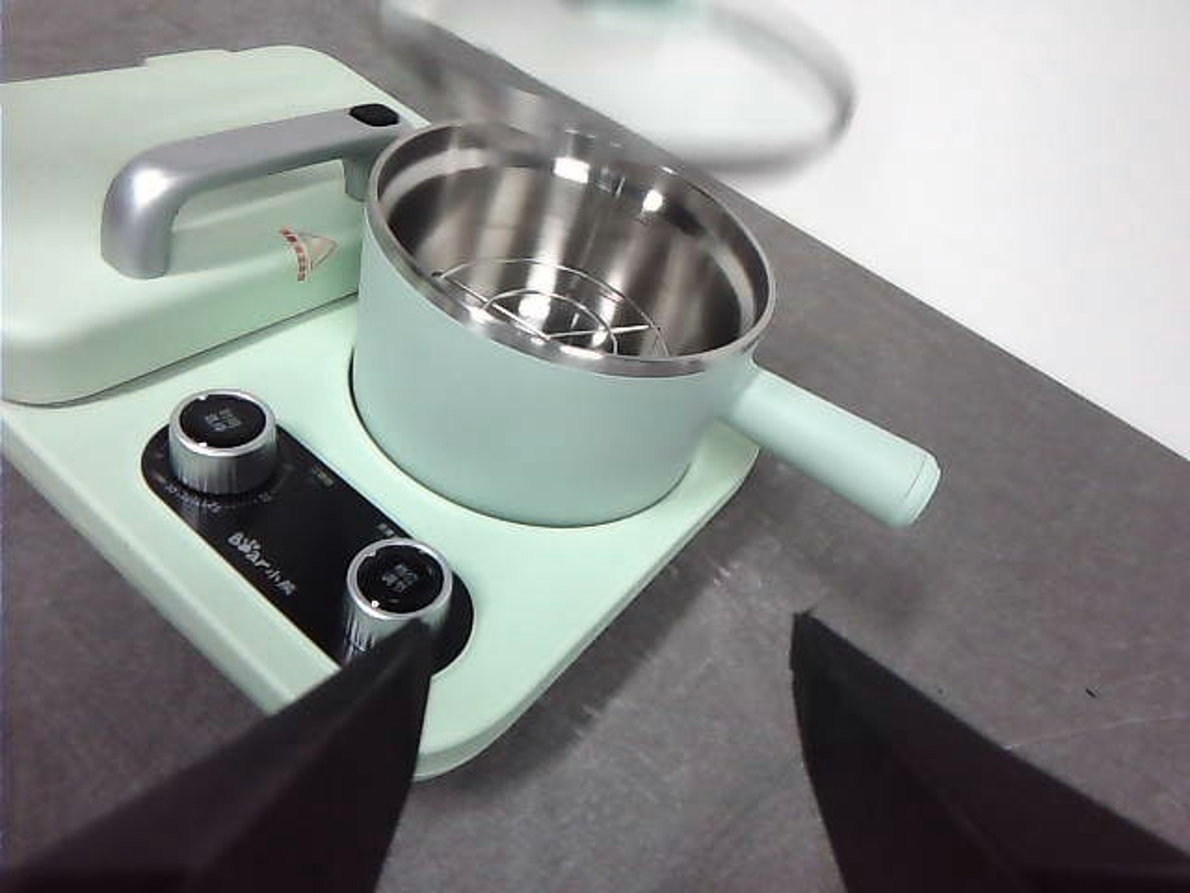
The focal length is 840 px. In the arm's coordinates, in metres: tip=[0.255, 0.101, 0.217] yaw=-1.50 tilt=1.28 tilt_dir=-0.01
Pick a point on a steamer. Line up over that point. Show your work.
Steamer: at (560, 356)
Spot straight below the gripper: below the image
Gap right in the image ≈ -0.006 m
Gap up in the image ≈ 0.146 m
Image right, in the arm's axes = (cos(yaw), sin(yaw)) = (cos(-1.50), sin(-1.50)) = (0.071, -0.997)
Image up, in the arm's axes = (-sin(yaw), cos(yaw)) = (0.997, 0.071)
Move = gap right * image right + gap up * image up = -0.006 * (0.071, -0.997) + 0.146 * (0.997, 0.071) = (0.145, 0.016) m
New position = tip + move = (0.255, 0.101) + (0.145, 0.016) = (0.400, 0.117) m
Distance to move = sqrt(0.145^2 + 0.016^2) = 0.146 m
Lined up before the move (within 0.02 m)? 0.146 >= 0.02, so no
